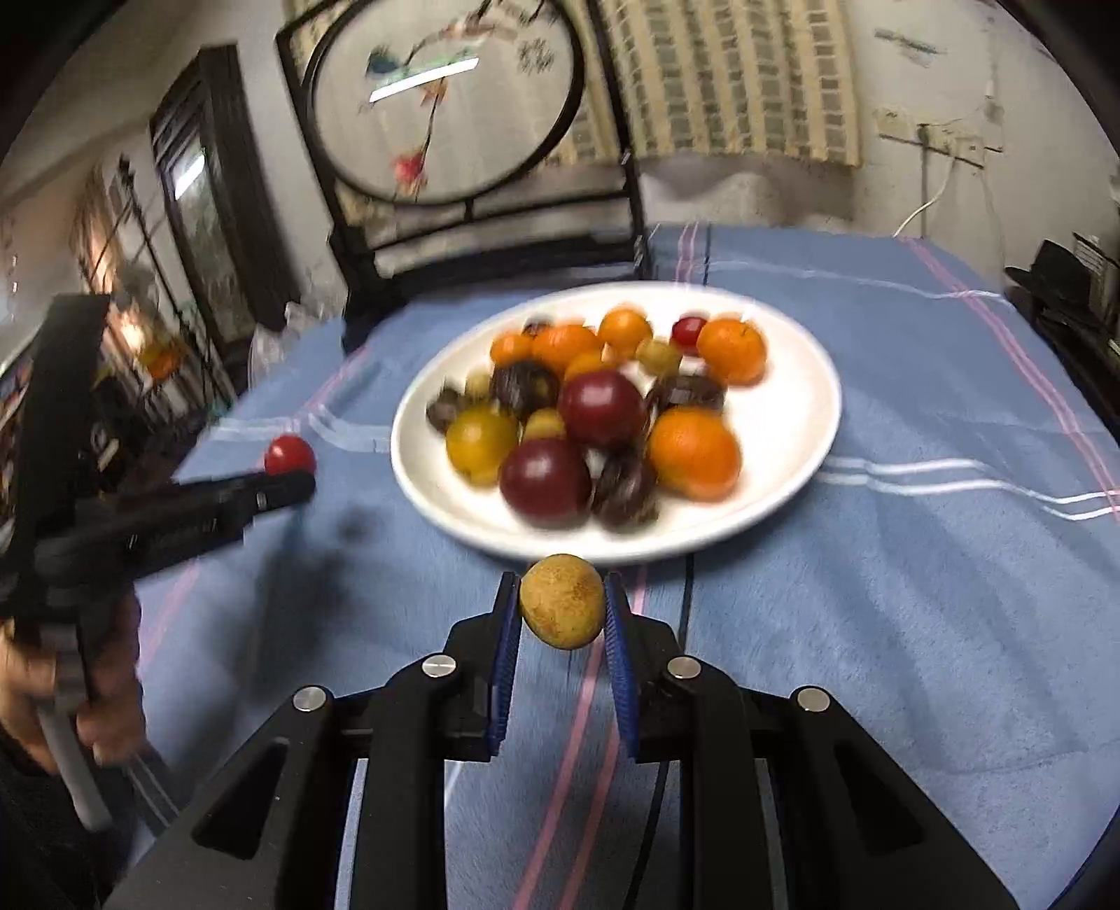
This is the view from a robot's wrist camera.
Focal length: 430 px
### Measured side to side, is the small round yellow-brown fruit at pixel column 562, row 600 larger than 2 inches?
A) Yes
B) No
B)

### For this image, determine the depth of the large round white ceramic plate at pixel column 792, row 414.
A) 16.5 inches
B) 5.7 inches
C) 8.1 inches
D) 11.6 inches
C)

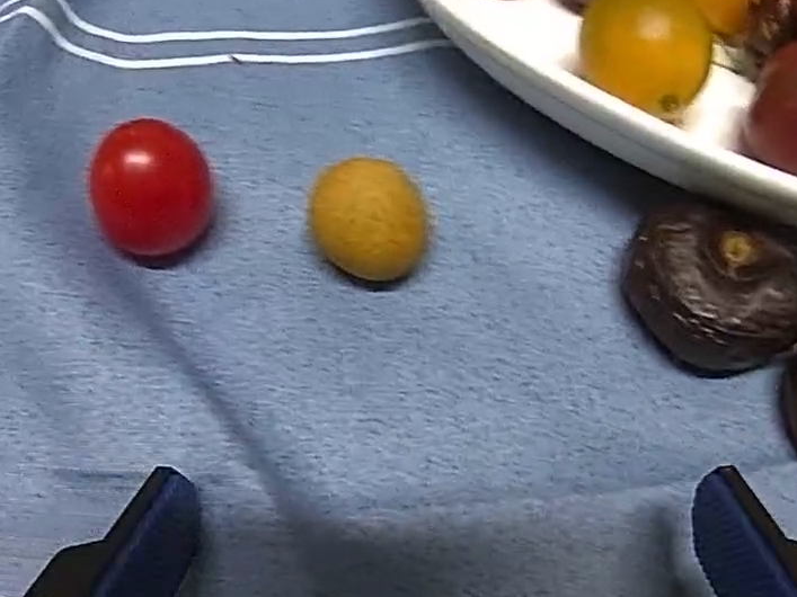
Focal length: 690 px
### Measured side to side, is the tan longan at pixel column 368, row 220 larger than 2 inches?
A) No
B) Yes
A)

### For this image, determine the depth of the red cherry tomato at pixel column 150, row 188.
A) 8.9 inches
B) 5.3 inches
B)

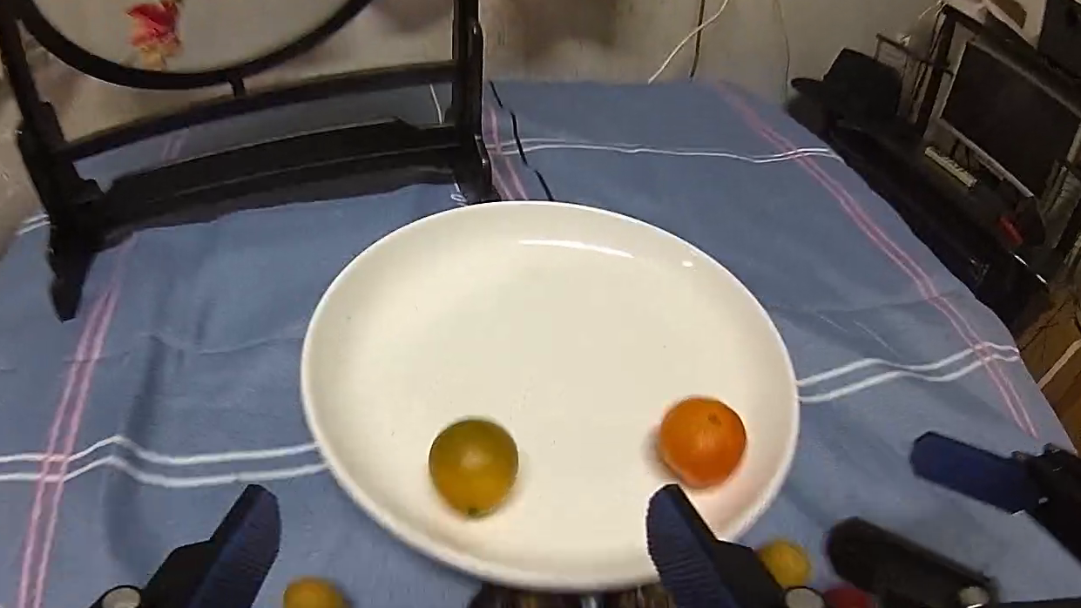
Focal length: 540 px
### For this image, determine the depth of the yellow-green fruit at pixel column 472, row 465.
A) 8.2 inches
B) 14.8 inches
A)

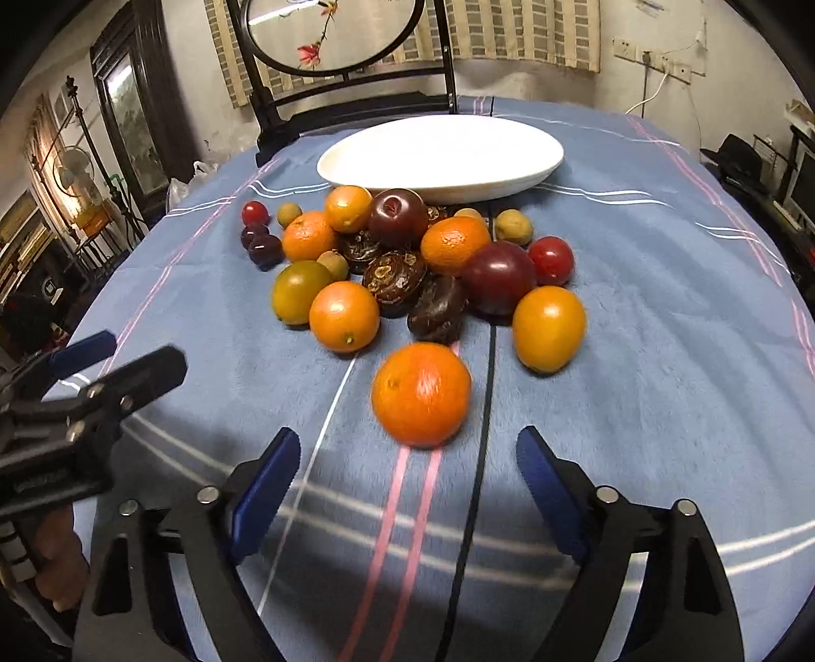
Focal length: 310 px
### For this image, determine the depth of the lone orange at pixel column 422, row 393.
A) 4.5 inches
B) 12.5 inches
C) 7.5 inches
A)

